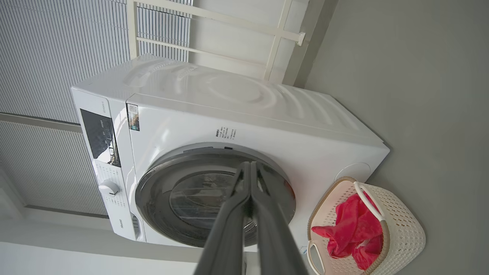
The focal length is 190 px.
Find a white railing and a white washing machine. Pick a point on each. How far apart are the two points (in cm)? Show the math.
White railing: pixel (277, 31), depth ≈ 104.3 cm
White washing machine: pixel (180, 119), depth ≈ 42.5 cm
Offset in the image plane ≈ 64.9 cm
Depth offset = 104.3 - 42.5 = 61.8 cm
Straight-line distance = sqrt(offset in the image plane^2 + depth offset^2) = sqrt(64.9^2 + 61.8^2) = 89.6 cm
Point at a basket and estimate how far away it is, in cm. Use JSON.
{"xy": [405, 238], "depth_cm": 33.3}
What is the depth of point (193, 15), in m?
1.05
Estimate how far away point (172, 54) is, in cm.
115.4
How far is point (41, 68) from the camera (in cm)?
118.5
